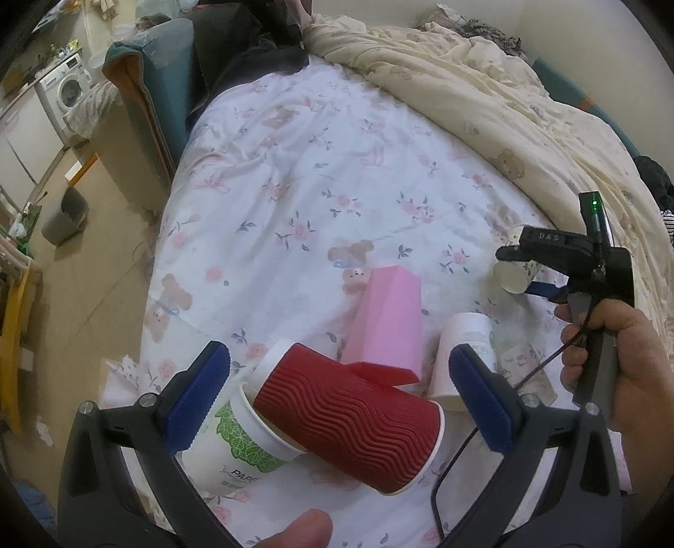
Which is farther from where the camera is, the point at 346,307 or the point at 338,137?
the point at 338,137

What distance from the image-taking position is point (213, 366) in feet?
0.306

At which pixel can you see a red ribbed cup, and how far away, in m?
(353,421), 0.140 m

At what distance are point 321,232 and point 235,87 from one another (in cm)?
37.8

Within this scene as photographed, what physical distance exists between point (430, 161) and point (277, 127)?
0.248 metres

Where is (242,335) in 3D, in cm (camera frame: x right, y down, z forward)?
(-8.6, 5.8, 21.7)

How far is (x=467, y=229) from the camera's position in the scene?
324 mm

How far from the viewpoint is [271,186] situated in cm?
30.1

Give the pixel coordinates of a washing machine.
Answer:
(62, 89)

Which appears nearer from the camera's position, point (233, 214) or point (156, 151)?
point (233, 214)

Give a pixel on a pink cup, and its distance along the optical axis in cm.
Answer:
(390, 325), 19.4 cm

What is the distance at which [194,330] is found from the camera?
0.660ft

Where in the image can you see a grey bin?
(65, 215)

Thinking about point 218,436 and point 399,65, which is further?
point 399,65

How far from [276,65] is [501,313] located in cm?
70.1

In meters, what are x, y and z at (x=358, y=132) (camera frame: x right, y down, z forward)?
(0.031, -0.221, 0.375)

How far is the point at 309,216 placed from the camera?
0.291 metres

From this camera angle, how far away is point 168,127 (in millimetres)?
280

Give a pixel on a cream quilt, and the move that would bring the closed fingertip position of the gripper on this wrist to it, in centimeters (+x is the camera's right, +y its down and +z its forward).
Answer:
(506, 122), offset (31.5, -31.5, 22.2)

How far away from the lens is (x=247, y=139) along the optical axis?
0.332m

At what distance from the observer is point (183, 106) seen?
29.7 cm

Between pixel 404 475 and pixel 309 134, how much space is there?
416mm
